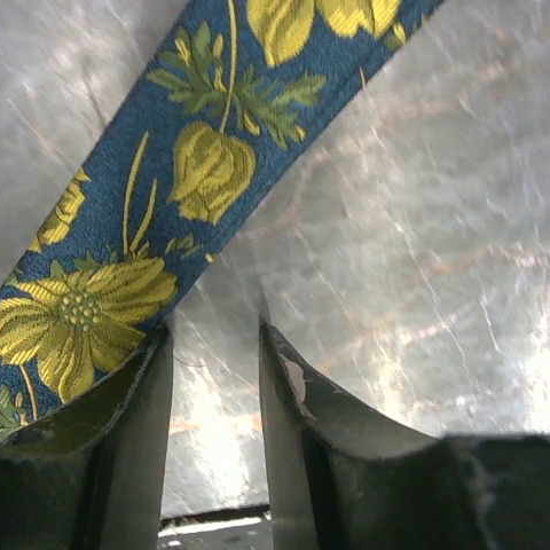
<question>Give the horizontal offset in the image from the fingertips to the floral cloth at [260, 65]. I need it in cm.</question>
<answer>Right: 1.1 cm</answer>
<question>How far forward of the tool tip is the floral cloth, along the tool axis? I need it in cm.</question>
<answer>Approx. 2.6 cm</answer>
